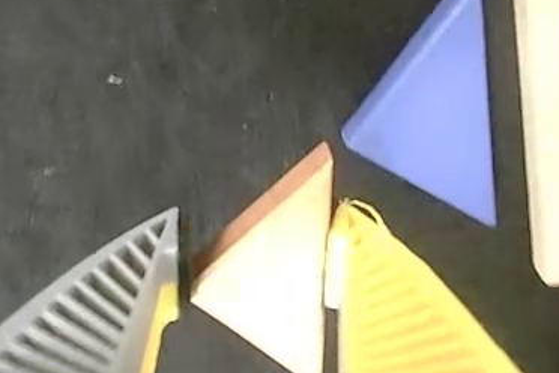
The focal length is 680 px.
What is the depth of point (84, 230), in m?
0.178
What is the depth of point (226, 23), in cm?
15.4
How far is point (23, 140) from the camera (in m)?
0.166
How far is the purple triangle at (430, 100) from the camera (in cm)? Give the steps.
Real size ≈ 2.9 cm
Endpoints: (359, 105), (488, 97)
Size in the image = √((488 − 359)² + (105 − 97)²) = 129 px
Distance = focal length × real size ÷ size in the image = 680 × 2.9 ÷ 129 = 15.3 cm
